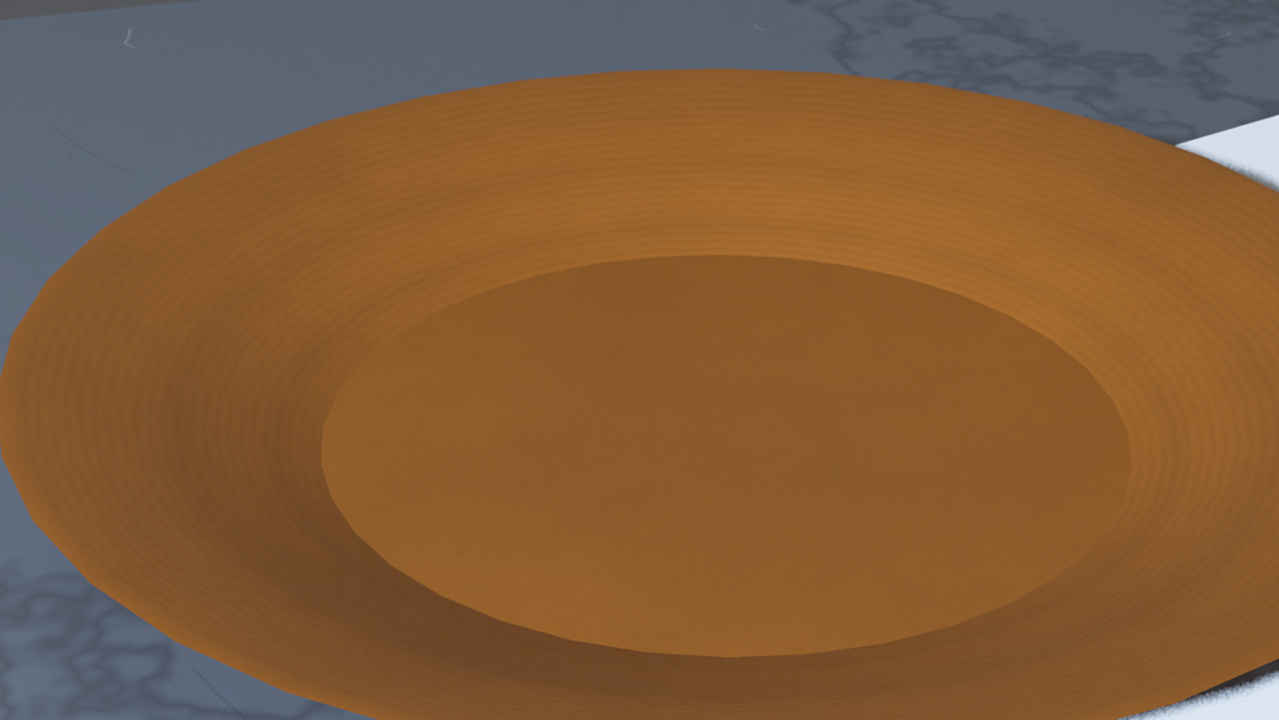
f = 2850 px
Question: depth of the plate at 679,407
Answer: About 423 mm

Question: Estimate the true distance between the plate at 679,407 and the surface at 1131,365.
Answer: About 69 mm

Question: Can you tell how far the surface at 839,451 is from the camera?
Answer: About 411 mm

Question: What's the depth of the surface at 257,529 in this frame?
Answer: About 381 mm

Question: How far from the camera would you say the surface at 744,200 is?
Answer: About 476 mm

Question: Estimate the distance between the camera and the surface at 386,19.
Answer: About 575 mm

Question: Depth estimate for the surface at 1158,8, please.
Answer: About 580 mm

